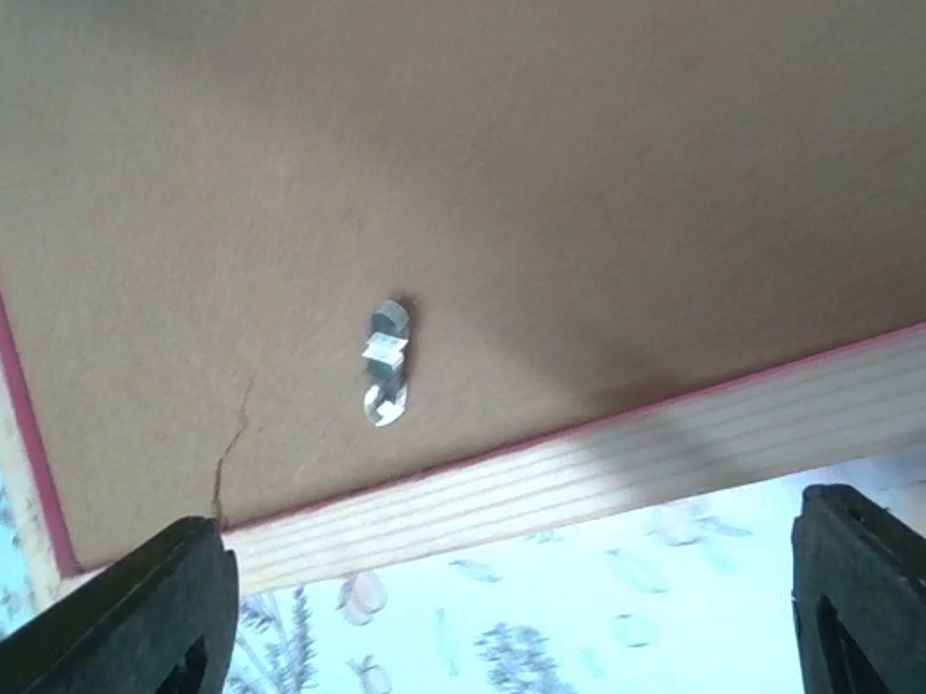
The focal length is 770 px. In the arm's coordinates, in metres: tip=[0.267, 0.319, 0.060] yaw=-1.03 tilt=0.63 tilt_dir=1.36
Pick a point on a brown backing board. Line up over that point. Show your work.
Brown backing board: pixel (707, 106)
Where the gripper would land: (612, 468)
Gap right in the picture ≈ 0.017 m
Gap up in the picture ≈ 0.062 m
Picture right, in the arm's axes = (cos(yaw), sin(yaw)) = (cos(-1.03), sin(-1.03)) = (0.515, -0.857)
Picture up, in the arm's axes = (-sin(yaw), cos(yaw)) = (0.857, 0.515)
Move = gap right × picture right + gap up × picture up = 0.017 × (0.515, -0.857) + 0.062 × (0.857, 0.515) = (0.062, 0.017) m
Target = tip + move = (0.267, 0.319) + (0.062, 0.017) = (0.329, 0.336) m
Length of the move = √(0.062² + 0.017²) = 0.064 m
Lined up before moving (within 0.02 m)? 0.064 ≥ 0.02, so no
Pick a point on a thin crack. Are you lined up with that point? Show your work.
Thin crack: pixel (252, 374)
Where the gripper would land: (612, 468)
Gap right in the picture ≈ -0.087 m
Gap up in the picture ≈ 0.013 m
Picture right, in the arm's axes = (cos(yaw), sin(yaw)) = (cos(-1.03), sin(-1.03)) = (0.515, -0.857)
Picture up, in the arm's axes = (-sin(yaw), cos(yaw)) = (0.857, 0.515)
Move = gap right × picture right + gap up × picture up = -0.087 × (0.515, -0.857) + 0.013 × (0.857, 0.515) = (-0.034, 0.081) m
Target = tip + move = (0.267, 0.319) + (-0.034, 0.081) = (0.233, 0.400) m
Length of the move = √((-0.034)² + 0.081²) = 0.088 m
Lined up (within 0.02 m)? 0.088 ≥ 0.02, so no
